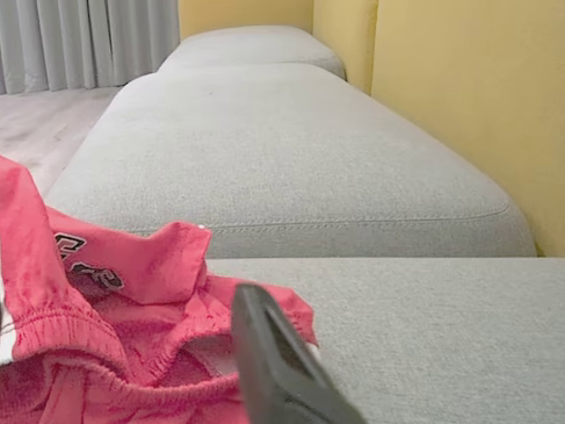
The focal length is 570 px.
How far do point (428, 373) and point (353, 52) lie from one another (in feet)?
5.19

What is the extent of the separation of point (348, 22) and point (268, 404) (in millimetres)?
1853

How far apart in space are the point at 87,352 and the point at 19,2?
3794 millimetres

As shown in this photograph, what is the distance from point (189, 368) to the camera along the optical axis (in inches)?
10.78

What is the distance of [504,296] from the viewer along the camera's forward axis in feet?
1.35

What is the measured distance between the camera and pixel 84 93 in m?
3.49

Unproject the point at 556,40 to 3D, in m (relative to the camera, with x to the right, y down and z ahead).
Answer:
(0.278, -0.179, 0.720)

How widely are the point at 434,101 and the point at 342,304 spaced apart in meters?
0.80

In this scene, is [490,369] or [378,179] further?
[378,179]

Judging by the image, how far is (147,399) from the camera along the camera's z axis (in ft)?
0.77

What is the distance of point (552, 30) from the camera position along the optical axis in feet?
2.40

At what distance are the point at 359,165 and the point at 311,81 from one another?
0.59 metres

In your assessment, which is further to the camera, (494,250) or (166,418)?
(494,250)

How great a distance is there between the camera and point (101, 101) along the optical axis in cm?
314.0

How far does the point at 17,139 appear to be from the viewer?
235.9cm

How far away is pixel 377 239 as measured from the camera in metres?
0.64

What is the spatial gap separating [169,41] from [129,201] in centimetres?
315.7

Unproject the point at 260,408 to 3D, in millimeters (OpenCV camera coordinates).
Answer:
(-3, 30, 89)

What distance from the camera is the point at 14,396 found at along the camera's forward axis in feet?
0.74

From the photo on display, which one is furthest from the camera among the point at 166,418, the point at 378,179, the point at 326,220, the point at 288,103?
the point at 288,103

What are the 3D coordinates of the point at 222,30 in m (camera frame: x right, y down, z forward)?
(-0.286, -0.847, 2.787)

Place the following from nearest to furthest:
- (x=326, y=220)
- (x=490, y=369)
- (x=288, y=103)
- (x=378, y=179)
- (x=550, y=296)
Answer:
(x=490, y=369), (x=550, y=296), (x=326, y=220), (x=378, y=179), (x=288, y=103)

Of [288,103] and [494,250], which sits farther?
[288,103]
